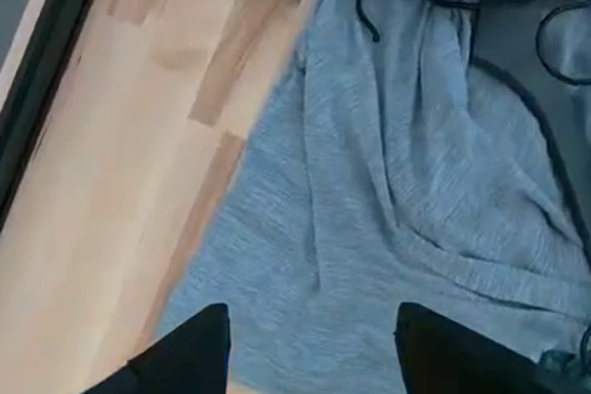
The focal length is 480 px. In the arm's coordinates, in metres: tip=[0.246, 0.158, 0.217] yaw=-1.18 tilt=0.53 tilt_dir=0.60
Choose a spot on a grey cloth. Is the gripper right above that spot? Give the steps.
Grey cloth: pixel (394, 205)
Going straight down, the gripper lands at: (329, 328)
Error right in the image ≈ 0.042 m
Error up in the image ≈ 0.075 m
Image right, in the arm's axes = (cos(yaw), sin(yaw)) = (cos(-1.18), sin(-1.18)) = (0.381, -0.925)
Image up, in the arm's axes = (-sin(yaw), cos(yaw)) = (0.925, 0.381)
Move = error right × image right + error up × image up = 0.042 × (0.381, -0.925) + 0.075 × (0.925, 0.381) = (0.085, -0.010) m
Target = tip + move = (0.246, 0.158) + (0.085, -0.010) = (0.331, 0.148) m
Distance to move = √(0.085² + (-0.010)²) = 0.086 m
Lined up (within 0.02 m)? 0.086 ≥ 0.02, so no
